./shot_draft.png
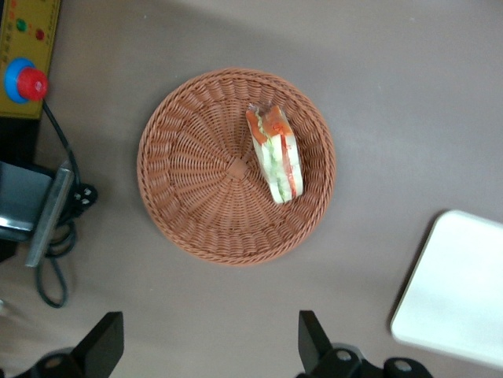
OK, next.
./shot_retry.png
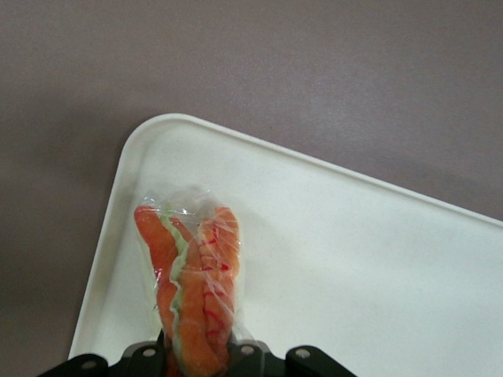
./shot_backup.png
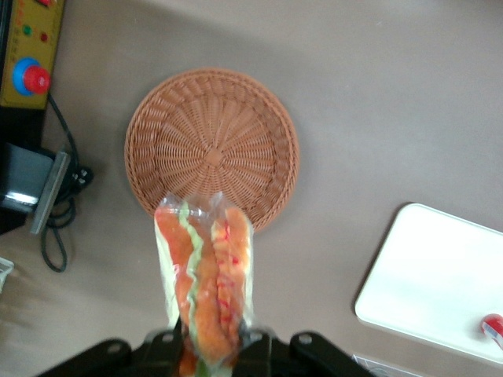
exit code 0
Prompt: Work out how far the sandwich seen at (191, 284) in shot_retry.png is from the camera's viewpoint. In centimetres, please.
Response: 12.8

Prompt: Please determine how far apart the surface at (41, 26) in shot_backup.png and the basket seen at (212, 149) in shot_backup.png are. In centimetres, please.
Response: 31.7

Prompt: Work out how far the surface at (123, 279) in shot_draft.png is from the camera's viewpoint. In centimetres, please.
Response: 52.5

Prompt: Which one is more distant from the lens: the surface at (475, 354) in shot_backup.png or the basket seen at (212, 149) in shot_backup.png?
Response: surface at (475, 354) in shot_backup.png

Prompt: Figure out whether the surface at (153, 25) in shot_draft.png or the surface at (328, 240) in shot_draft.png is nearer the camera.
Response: surface at (153, 25) in shot_draft.png

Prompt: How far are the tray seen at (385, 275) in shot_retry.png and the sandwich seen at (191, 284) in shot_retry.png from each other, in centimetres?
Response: 17.0

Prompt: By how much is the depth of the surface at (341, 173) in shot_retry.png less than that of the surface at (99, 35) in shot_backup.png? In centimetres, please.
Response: 28.4

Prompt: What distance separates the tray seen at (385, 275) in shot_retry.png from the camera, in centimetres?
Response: 24.7

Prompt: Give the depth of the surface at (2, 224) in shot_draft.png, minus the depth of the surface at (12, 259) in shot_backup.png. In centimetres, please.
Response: -17.5

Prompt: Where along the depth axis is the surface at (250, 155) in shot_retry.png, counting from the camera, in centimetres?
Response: 22.3

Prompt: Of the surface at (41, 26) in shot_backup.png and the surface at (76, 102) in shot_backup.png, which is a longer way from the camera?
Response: surface at (76, 102) in shot_backup.png

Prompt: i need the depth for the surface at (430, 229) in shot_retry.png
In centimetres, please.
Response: 24.4

